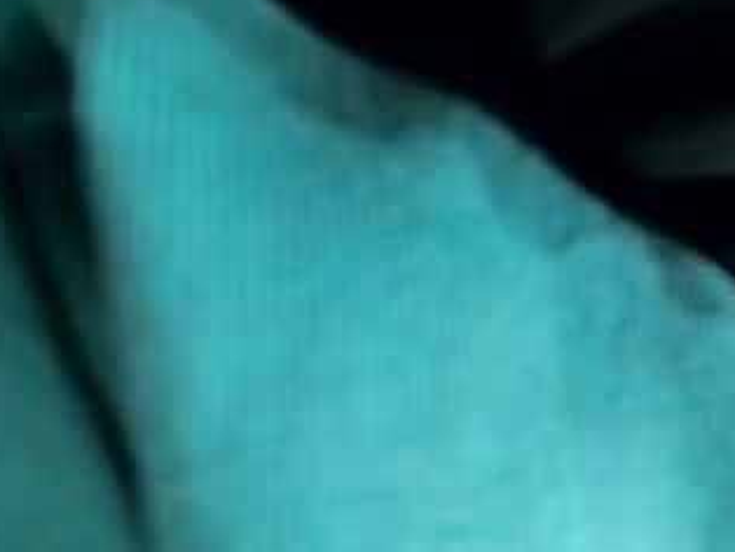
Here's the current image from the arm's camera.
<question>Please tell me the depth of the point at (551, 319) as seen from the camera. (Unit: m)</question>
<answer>0.068</answer>
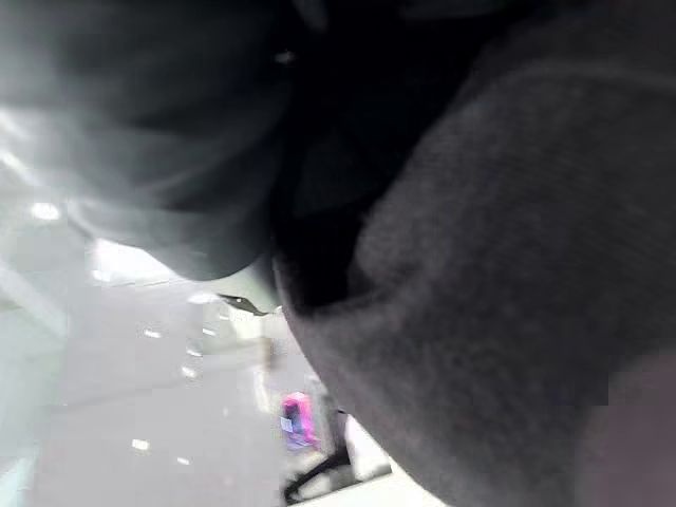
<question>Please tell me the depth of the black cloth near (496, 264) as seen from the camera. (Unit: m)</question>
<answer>0.086</answer>
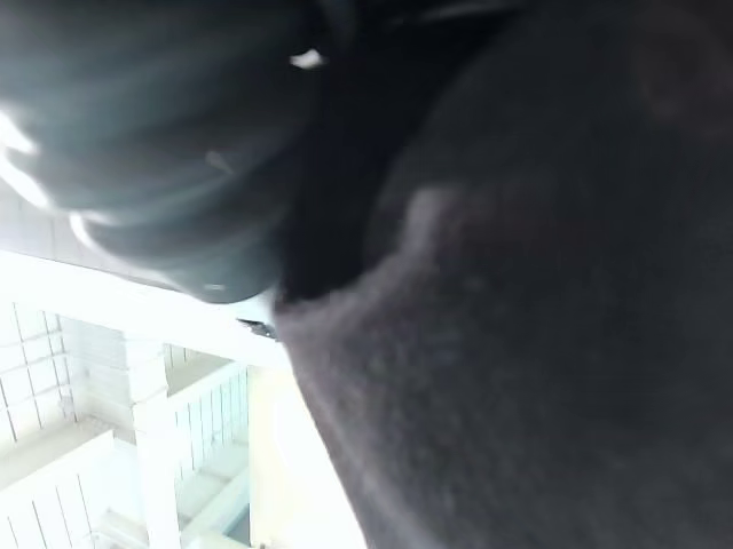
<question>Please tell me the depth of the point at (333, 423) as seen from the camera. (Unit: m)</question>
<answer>0.065</answer>
